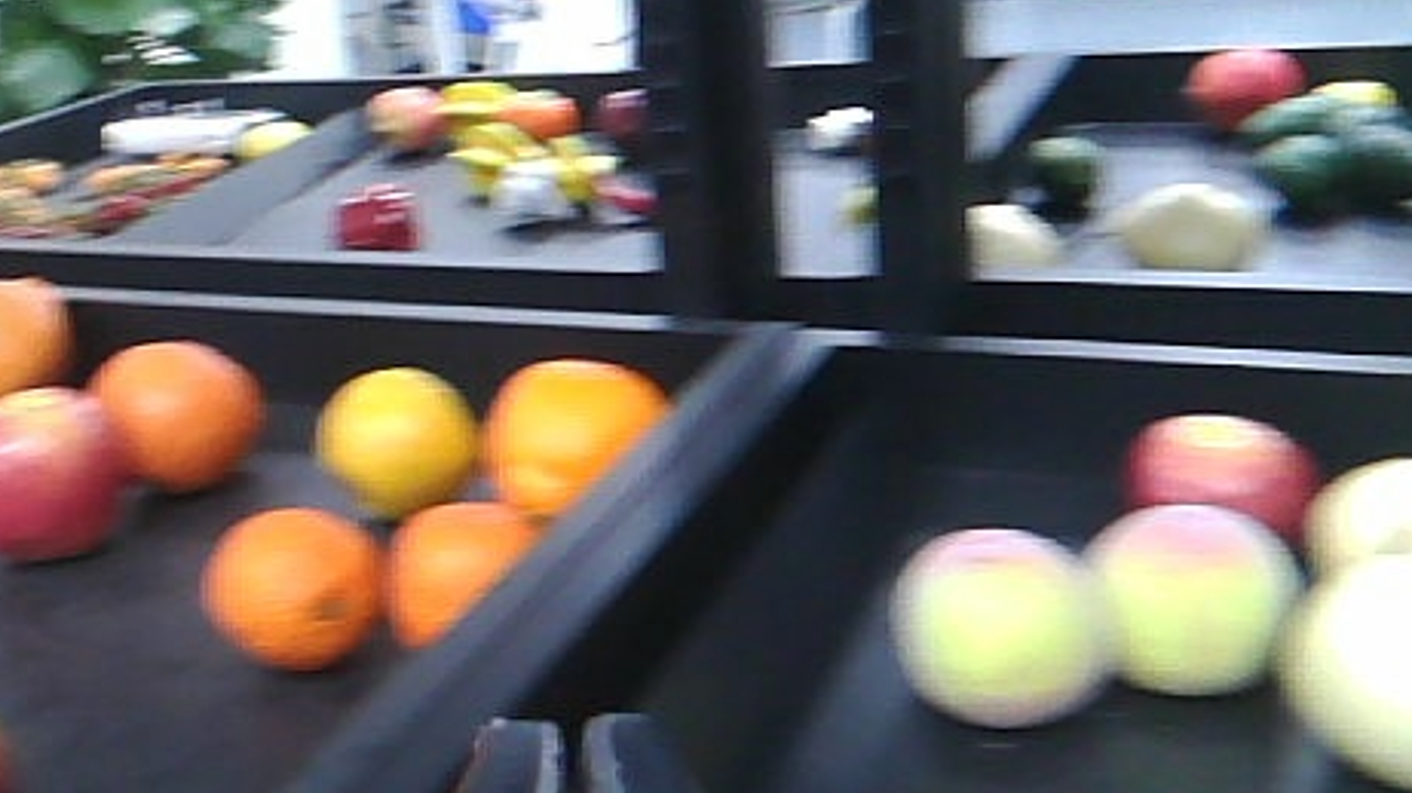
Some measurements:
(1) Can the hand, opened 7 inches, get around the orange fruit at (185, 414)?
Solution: yep
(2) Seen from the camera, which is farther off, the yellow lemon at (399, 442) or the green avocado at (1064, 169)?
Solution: the green avocado
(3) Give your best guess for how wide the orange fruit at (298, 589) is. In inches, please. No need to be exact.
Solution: 3 inches
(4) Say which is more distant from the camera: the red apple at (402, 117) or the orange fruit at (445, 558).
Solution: the red apple
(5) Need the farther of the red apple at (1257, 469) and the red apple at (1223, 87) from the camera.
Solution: the red apple at (1223, 87)
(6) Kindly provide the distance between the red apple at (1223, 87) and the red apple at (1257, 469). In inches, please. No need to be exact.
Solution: 33 inches
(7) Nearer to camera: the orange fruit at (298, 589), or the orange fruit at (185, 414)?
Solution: the orange fruit at (298, 589)
